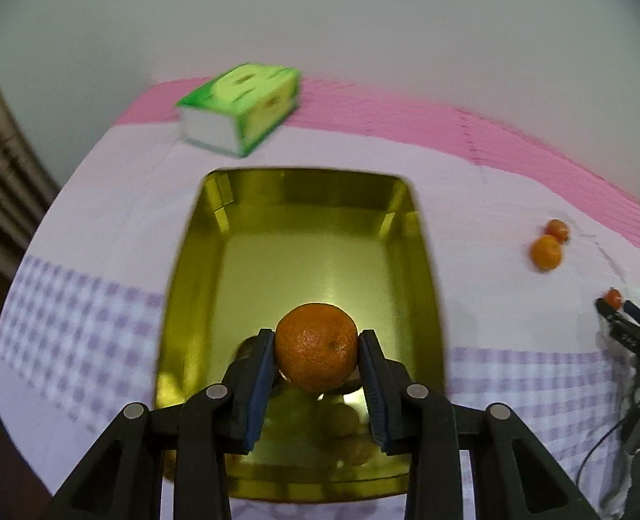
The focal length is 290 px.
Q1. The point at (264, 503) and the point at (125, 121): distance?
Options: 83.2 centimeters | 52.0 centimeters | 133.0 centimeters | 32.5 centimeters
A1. 52.0 centimeters

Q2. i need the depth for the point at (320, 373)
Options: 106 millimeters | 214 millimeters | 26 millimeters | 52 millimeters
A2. 106 millimeters

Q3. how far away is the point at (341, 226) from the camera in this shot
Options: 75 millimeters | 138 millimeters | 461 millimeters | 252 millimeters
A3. 252 millimeters

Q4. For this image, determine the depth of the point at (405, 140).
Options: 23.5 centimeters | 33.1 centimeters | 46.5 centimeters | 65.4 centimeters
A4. 33.1 centimeters

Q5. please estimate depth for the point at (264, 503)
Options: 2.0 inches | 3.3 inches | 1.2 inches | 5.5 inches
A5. 5.5 inches

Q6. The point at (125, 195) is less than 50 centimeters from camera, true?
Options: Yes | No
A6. Yes

